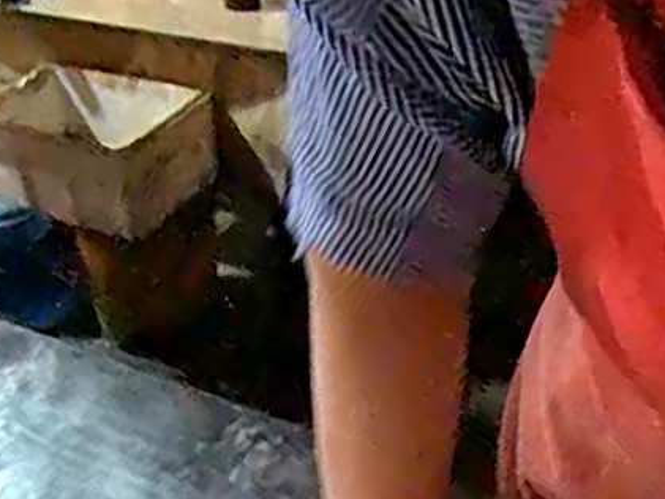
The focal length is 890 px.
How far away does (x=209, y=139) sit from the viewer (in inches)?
66.46

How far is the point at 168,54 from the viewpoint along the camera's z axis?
165.8cm

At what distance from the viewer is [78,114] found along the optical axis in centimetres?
179.8

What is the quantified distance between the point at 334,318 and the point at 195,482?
200 millimetres

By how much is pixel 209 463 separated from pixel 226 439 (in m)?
0.022

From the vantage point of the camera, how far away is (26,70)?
1735 mm

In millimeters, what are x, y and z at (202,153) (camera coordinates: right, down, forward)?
(-245, -177, 1676)

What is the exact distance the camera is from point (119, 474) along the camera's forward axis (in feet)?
1.850

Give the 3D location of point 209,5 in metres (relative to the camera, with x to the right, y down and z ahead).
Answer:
(-0.276, -0.534, 2.006)

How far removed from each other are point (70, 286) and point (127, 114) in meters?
0.364

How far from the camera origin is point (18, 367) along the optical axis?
64.4cm

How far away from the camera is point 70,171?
1.754m

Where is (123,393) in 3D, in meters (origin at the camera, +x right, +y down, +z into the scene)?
(-0.151, 0.104, 0.627)

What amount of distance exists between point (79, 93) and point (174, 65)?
0.248 m

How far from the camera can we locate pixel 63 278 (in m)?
1.646

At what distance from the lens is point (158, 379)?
2.094 feet
